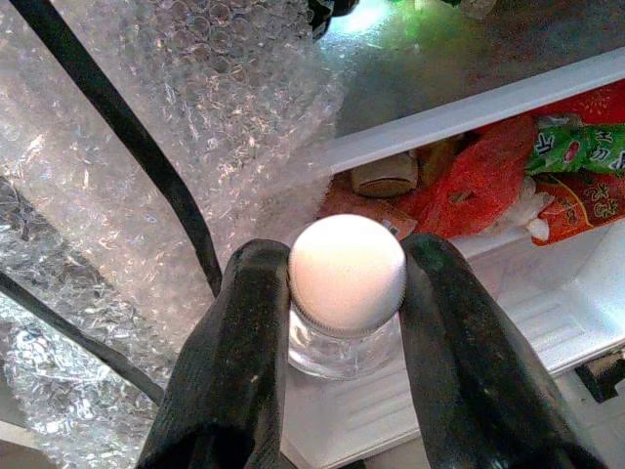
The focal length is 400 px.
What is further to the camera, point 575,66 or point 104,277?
point 575,66

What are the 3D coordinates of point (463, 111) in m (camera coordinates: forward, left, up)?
(0.340, -0.127, 0.104)

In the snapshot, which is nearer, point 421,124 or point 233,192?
point 233,192

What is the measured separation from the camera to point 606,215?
0.491m

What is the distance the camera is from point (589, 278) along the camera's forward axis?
696mm

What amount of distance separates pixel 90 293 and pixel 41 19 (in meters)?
0.100

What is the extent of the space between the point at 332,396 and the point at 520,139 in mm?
496

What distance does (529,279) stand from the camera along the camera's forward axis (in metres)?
0.664

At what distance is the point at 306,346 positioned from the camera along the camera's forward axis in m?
0.108

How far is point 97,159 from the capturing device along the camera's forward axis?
0.457 ft

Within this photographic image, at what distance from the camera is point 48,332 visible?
0.188 meters

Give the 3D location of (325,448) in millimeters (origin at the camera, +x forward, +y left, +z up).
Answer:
(631, -17, -345)

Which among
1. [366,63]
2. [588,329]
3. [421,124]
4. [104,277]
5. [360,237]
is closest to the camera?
[360,237]

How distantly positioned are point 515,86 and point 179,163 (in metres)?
0.316

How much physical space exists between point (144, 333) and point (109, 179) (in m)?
0.082

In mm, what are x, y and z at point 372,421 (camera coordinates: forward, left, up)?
(649, -94, -310)

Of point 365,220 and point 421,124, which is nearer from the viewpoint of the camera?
point 365,220

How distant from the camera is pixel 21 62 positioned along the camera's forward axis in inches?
4.48

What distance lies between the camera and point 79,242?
0.486 feet

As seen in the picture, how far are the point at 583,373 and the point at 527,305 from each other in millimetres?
152

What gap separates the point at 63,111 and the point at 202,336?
10.3 centimetres

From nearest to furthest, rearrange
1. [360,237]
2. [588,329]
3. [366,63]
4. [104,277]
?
1. [360,237]
2. [104,277]
3. [366,63]
4. [588,329]

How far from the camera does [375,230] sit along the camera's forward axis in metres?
0.092
